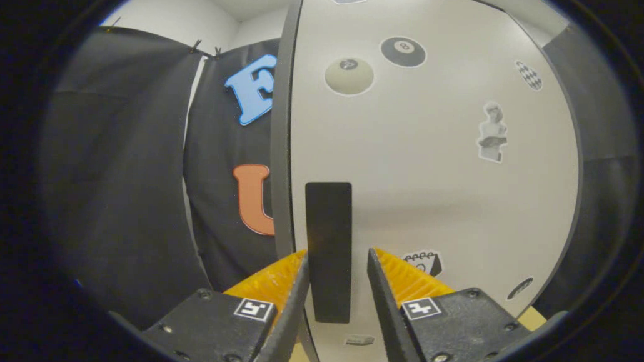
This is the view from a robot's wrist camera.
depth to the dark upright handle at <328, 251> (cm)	13.5
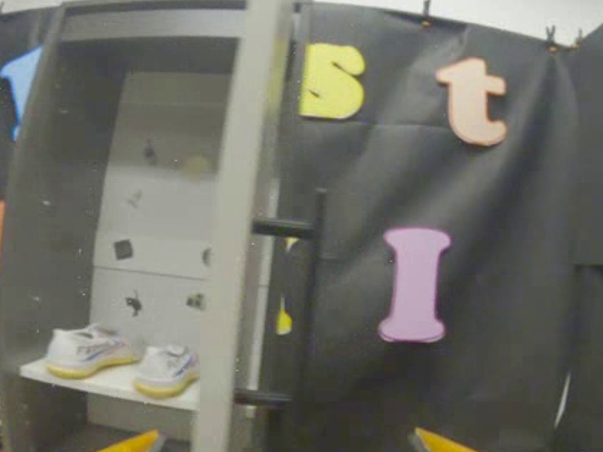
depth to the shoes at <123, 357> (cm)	69.0
